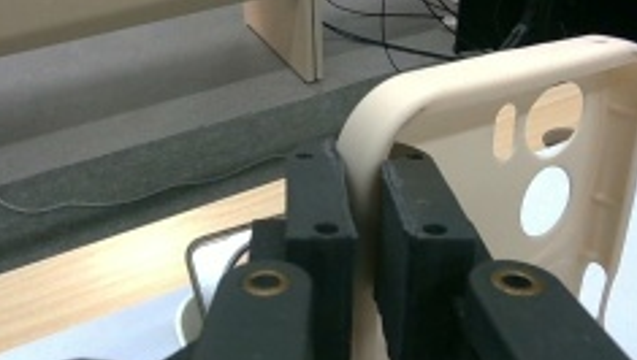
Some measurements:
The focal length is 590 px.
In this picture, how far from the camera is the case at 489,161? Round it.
16 centimeters
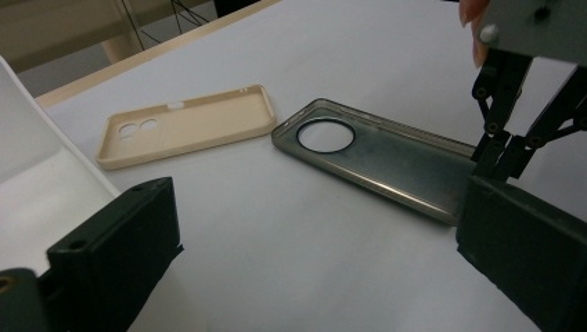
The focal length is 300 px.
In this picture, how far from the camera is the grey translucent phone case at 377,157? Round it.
26 centimeters
